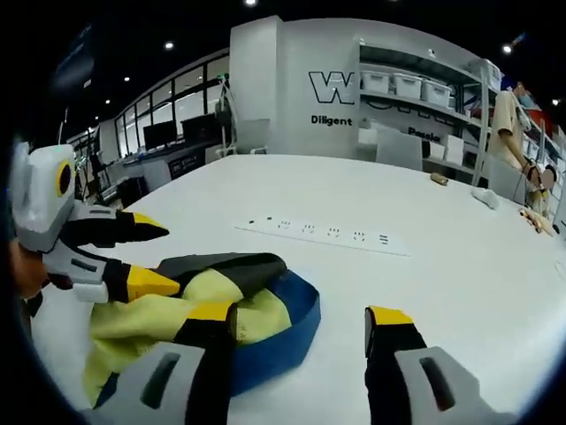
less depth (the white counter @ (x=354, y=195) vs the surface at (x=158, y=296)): The surface at (x=158, y=296).
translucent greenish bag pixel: Not in this picture.
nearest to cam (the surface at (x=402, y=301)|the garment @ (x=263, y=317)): The garment @ (x=263, y=317).
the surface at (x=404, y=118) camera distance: 178 cm.
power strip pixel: (x=323, y=235)
